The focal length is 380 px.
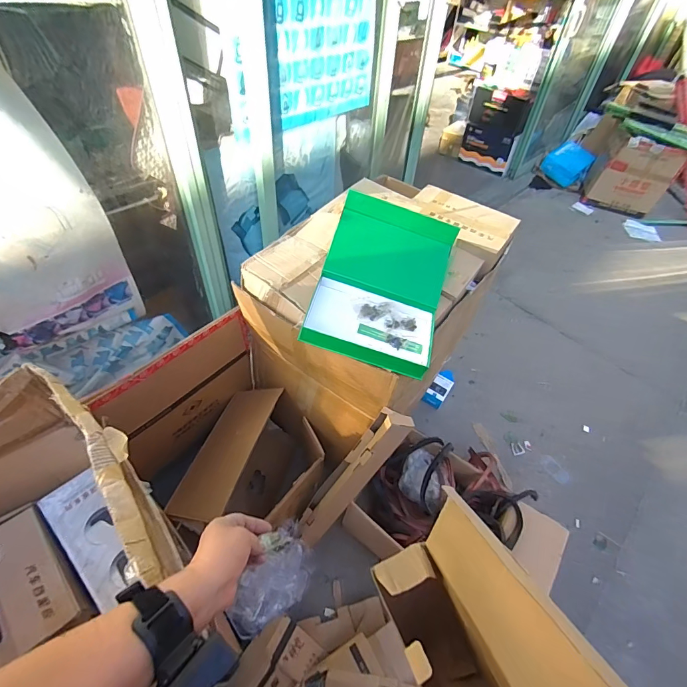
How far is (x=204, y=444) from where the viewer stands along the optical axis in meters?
1.185

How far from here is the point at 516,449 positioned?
153.6cm

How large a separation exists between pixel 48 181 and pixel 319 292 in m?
0.688

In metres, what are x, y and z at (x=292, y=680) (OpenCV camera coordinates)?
(-0.133, 0.872, 0.992)

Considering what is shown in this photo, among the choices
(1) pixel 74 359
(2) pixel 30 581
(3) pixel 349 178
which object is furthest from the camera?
(3) pixel 349 178

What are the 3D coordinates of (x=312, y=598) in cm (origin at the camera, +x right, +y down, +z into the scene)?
(-9.3, 76.4, 115.0)

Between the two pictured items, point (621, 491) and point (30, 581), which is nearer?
point (30, 581)

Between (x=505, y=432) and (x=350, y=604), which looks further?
(x=505, y=432)

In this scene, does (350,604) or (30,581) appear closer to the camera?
(30,581)

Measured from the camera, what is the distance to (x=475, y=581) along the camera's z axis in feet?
1.703

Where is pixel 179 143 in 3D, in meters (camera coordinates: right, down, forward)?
(-0.443, -0.541, 1.037)

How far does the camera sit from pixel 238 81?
1.099 meters

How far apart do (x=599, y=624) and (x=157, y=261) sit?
1874mm

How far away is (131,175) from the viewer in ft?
3.305

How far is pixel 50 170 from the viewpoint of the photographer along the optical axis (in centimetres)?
89.4

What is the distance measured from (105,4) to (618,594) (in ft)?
6.986

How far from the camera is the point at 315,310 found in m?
0.867

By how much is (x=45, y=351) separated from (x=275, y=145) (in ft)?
3.122

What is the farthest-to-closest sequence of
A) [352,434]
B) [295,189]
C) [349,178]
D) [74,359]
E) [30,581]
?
[349,178] > [295,189] > [74,359] > [352,434] > [30,581]

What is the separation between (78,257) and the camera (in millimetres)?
1038

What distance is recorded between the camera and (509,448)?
1.537 m

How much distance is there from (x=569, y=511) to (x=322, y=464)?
3.135 feet

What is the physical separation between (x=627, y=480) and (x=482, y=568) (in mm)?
1387
